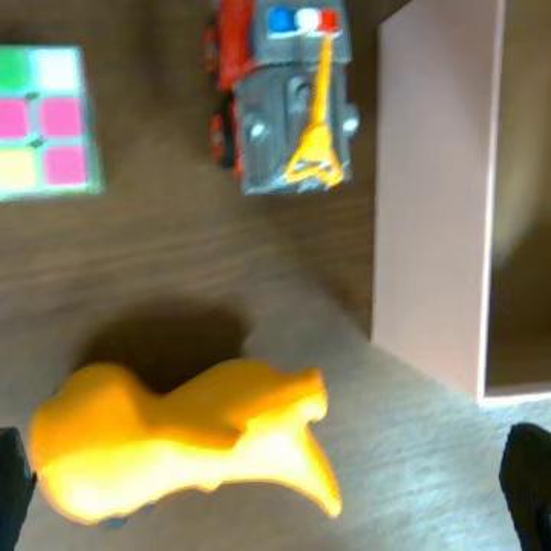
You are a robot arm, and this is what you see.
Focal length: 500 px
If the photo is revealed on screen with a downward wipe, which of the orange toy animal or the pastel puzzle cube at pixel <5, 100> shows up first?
the pastel puzzle cube
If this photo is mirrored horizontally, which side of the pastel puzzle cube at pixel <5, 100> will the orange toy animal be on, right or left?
left
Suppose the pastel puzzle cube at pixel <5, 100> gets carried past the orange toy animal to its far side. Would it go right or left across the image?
right
